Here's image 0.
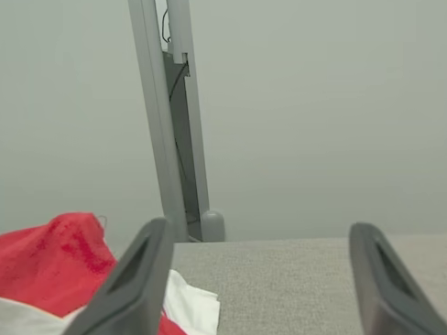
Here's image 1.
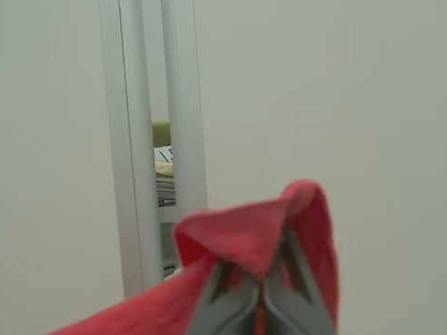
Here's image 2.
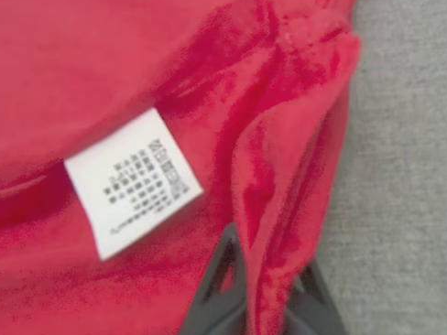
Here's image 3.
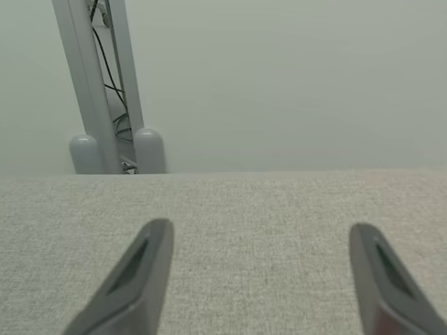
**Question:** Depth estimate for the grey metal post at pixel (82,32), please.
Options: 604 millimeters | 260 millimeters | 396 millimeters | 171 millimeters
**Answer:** 604 millimeters

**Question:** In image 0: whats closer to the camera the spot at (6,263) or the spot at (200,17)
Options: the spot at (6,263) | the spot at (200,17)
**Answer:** the spot at (6,263)

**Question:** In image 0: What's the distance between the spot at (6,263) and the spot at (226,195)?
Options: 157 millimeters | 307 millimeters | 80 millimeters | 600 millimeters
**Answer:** 600 millimeters

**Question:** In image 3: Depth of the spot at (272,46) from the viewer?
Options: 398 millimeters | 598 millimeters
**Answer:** 598 millimeters

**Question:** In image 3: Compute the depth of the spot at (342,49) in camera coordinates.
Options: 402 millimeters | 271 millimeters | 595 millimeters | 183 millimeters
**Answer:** 595 millimeters

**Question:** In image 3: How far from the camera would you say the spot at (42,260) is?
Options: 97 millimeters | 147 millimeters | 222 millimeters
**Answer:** 222 millimeters

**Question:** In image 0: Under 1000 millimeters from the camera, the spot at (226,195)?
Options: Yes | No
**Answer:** Yes

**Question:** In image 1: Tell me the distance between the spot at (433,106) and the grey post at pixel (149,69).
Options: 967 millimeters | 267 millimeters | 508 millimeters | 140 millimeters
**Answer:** 267 millimeters

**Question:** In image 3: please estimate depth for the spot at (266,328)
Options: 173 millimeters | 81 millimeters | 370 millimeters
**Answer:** 173 millimeters

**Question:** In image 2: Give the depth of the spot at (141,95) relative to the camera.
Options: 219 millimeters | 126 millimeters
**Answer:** 126 millimeters

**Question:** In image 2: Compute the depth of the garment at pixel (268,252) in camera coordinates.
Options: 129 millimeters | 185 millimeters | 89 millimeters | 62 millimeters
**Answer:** 89 millimeters

